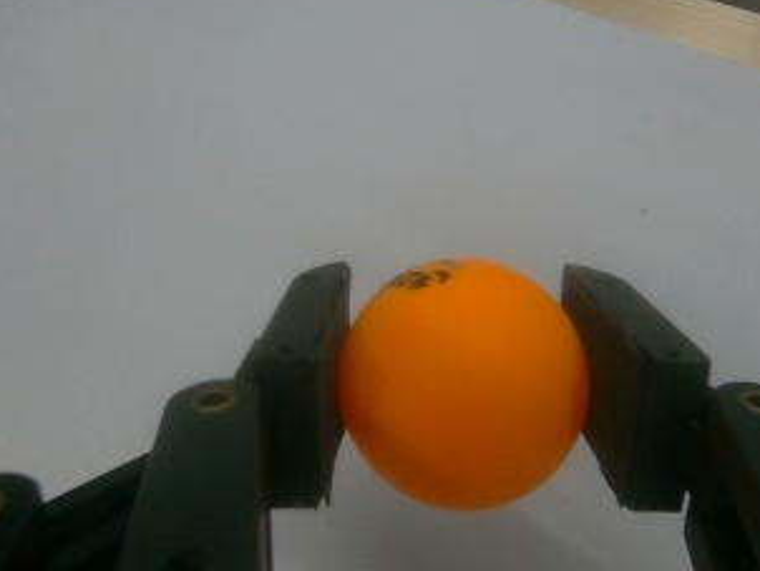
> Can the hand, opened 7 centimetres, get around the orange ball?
yes
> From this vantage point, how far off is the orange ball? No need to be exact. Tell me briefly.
About 7 centimetres from the camera.
